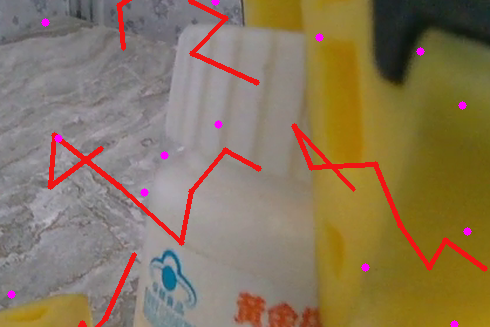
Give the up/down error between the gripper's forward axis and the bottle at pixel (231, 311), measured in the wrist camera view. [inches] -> Up 1.2 in
